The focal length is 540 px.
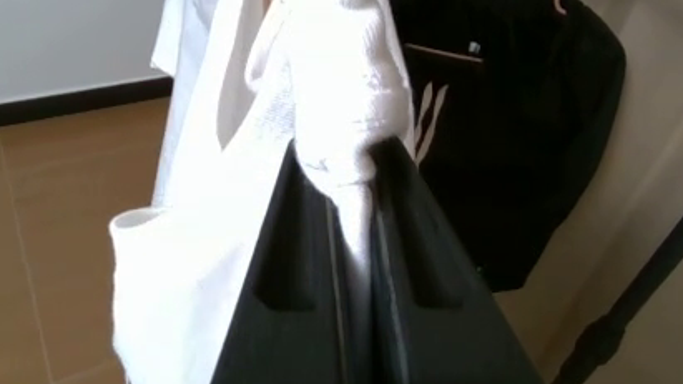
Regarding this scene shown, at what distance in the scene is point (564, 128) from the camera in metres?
0.652

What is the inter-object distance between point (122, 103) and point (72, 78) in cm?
20.6

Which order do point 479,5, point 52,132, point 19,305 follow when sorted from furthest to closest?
point 52,132 → point 19,305 → point 479,5

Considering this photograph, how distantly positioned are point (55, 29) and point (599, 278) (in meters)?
1.731

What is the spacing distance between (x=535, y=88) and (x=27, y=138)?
1710 millimetres

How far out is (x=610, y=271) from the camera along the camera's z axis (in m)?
0.782

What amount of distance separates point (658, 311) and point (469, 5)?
485 millimetres

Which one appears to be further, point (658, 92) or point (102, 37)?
point (102, 37)

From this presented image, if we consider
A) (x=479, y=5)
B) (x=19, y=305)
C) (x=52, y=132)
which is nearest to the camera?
(x=479, y=5)

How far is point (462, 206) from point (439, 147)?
9.6 centimetres

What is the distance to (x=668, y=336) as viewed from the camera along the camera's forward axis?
75.9 centimetres

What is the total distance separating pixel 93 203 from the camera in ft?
5.227

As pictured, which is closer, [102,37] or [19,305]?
[19,305]

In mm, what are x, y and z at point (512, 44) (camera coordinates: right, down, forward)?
(198, -172, 622)

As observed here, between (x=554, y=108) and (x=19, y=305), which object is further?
(x=19, y=305)

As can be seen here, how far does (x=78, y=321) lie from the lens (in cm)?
130.4

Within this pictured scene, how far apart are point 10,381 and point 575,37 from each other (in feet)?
4.259

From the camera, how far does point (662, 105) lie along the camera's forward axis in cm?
63.6

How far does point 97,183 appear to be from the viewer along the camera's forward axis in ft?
5.427

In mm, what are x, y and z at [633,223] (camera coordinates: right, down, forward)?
(382, 40, 722)

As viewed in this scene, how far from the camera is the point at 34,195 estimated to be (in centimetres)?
156.4

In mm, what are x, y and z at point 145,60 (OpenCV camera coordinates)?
(-729, -490, 1914)

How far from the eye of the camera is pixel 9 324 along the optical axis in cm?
125.3
